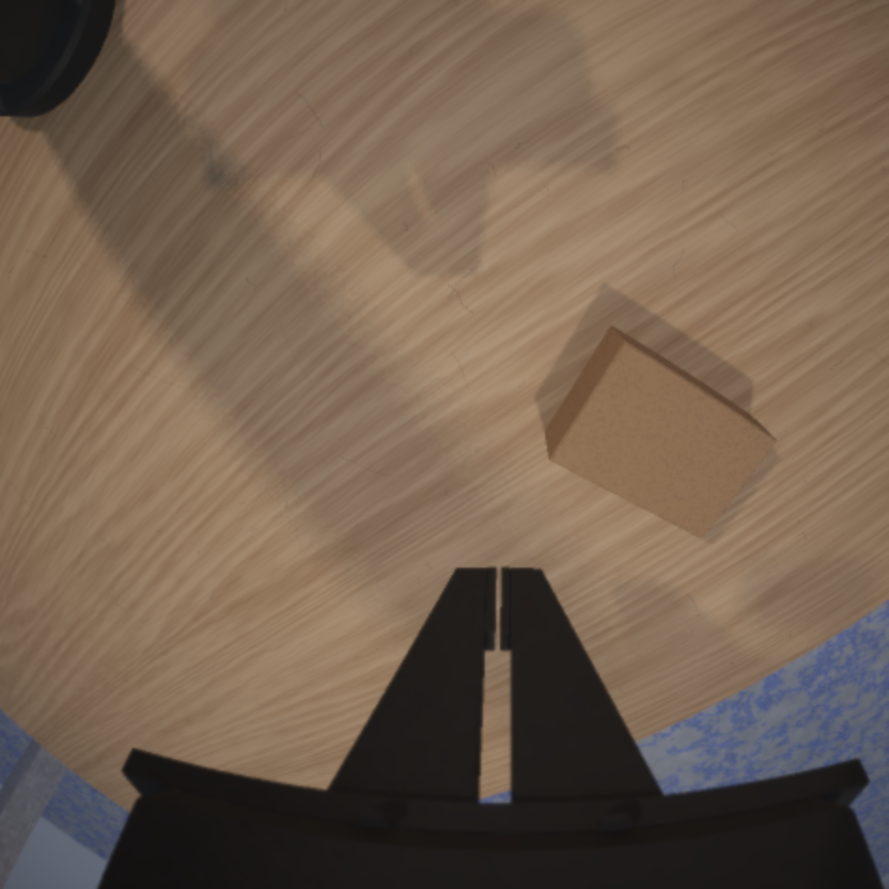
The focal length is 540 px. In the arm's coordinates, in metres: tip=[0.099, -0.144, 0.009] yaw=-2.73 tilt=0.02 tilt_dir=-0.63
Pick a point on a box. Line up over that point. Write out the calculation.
Box: at (655, 435)
Going straight down, the gripper lands at: (502, 420)
Gap right in the image ~ 0.056 m
Gap up in the image ~ 0.006 m, after correcting for the viewing angle (in raw pixels, the point is below the landing spot)
Image right, in the arm's axes = (cos(yaw), sin(yaw)) = (cos(-2.73), sin(-2.73)) = (-0.916, -0.400)
Image up, in the arm's axes = (-sin(yaw), cos(yaw)) = (0.400, -0.916)
Move = gap right * image right + gap up * image up = 0.056 * (-0.916, -0.400) + 0.006 * (0.400, -0.916) = (-0.049, -0.028) m
Target = tip + move = (0.099, -0.144) + (-0.049, -0.028) = (0.050, -0.172) m
Distance to move = sqrt((-0.049)**2 + (-0.028)**2) = 0.056 m
Lined up to begin with (within 0.02 m)? 0.056 >= 0.02, so no
